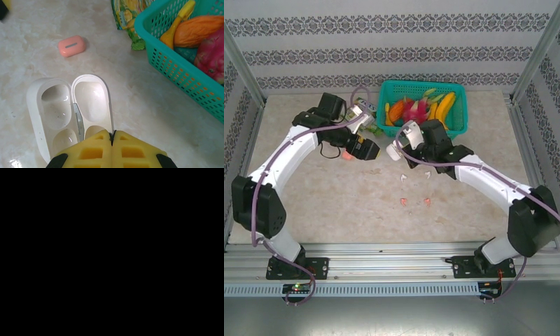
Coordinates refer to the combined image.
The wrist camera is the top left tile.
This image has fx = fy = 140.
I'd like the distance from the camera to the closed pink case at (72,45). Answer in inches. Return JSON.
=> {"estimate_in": 12.2}
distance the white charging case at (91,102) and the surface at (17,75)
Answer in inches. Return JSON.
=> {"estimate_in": 11.7}
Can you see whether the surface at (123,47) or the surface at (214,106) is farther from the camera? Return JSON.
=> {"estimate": "surface at (123,47)"}
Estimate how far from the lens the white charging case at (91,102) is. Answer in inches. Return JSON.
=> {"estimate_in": 3.4}
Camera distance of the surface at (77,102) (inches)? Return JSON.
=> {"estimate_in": 3.5}
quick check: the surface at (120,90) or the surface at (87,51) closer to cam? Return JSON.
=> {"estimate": "surface at (120,90)"}
